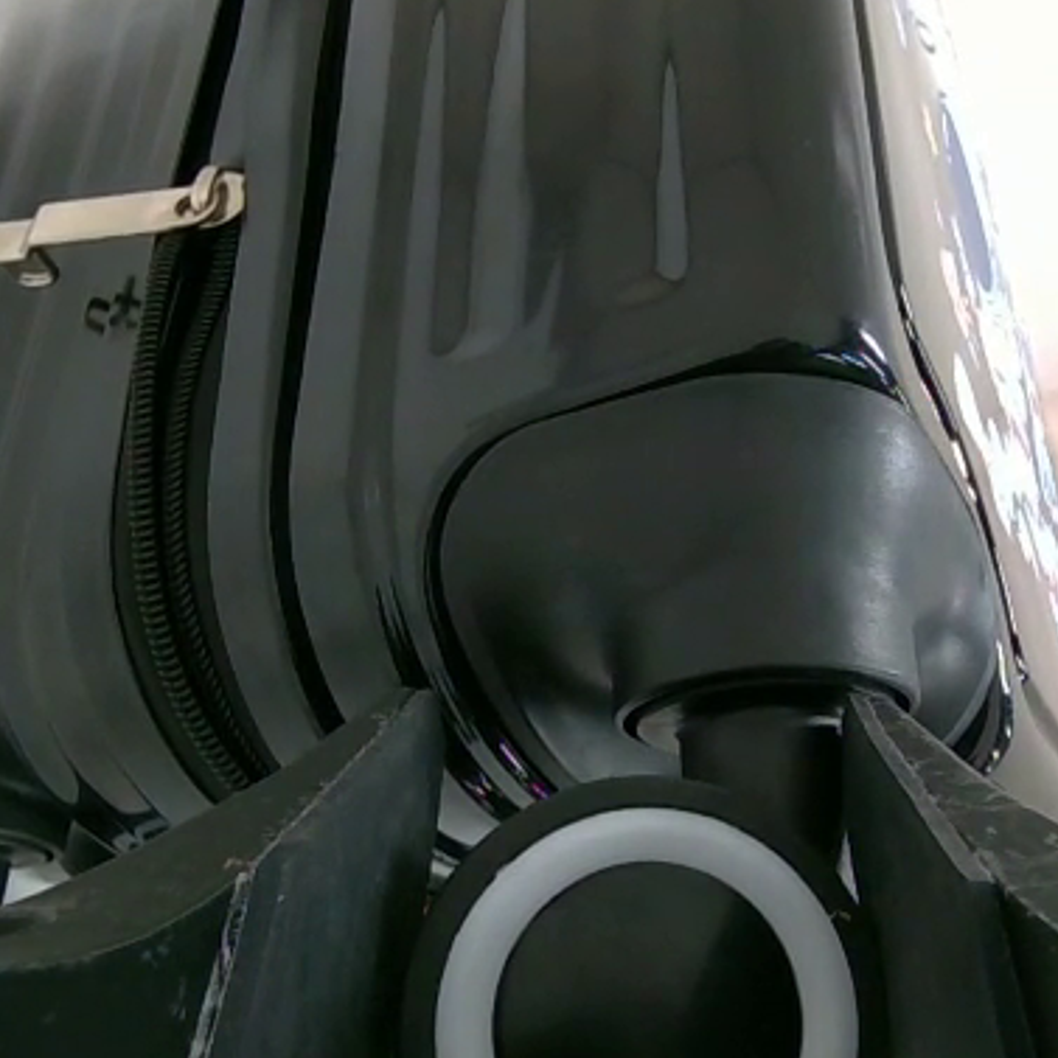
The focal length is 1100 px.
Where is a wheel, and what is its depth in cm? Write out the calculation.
Position in the image: (644, 1045)
Edges: (405, 1015), (882, 1015)
Size in pixels = 882 - 405 = 477 px
Actual size ≈ 4.8 cm
Depth = focal length × actual size / size in pixels = 1100 × 4.8 / 477 = 11.1 cm
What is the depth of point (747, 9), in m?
0.170
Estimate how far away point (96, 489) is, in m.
0.182
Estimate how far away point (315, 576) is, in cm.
15.7
